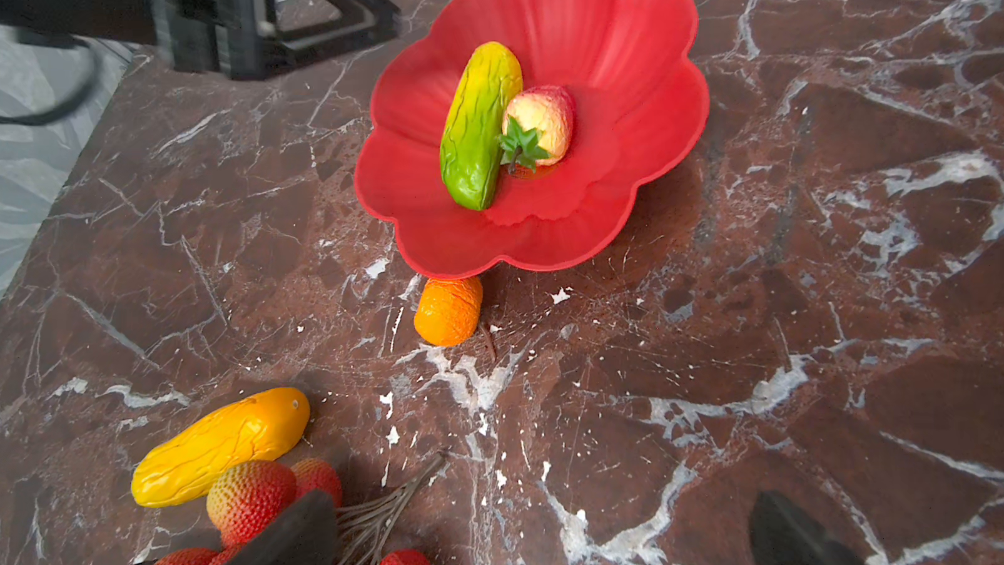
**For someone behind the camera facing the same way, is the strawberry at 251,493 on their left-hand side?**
yes

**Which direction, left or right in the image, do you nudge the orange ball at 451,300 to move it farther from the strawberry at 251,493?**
right

